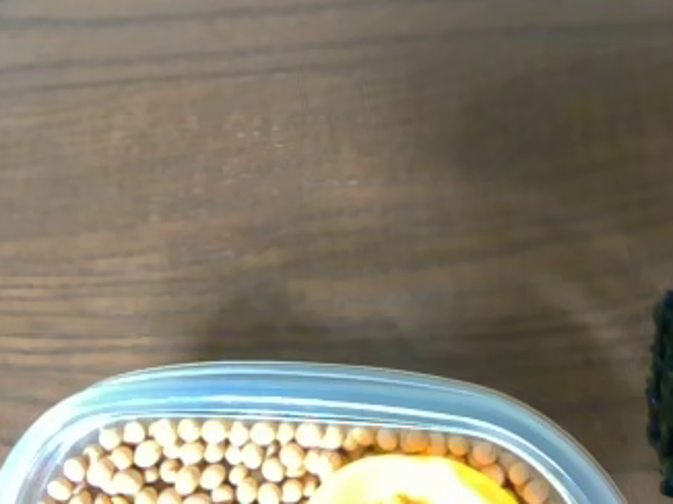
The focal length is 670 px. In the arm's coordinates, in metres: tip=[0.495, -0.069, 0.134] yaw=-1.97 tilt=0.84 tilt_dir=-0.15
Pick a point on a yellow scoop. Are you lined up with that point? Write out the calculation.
Yellow scoop: at (442, 486)
Spot straight below the gripper: (371, 409)
Offset right in the picture ~ 0.015 m
Offset up in the picture ~ -0.018 m
Picture right, in the arm's axes = (cos(yaw), sin(yaw)) = (cos(-1.97), sin(-1.97)) = (-0.389, -0.921)
Picture up, in the arm's axes = (-sin(yaw), cos(yaw)) = (0.921, -0.389)
Move = offset right * picture right + offset up * picture up = 0.015 * (-0.389, -0.921) + (-0.018) * (0.921, -0.389) = (-0.022, -0.007) m
Goal = tip + move = (0.495, -0.069) + (-0.022, -0.007) = (0.473, -0.076) m
Distance to move = sqrt((-0.022)**2 + (-0.007)**2) = 0.023 m
Lined up (within 0.02 m)? 0.023 >= 0.02, so no
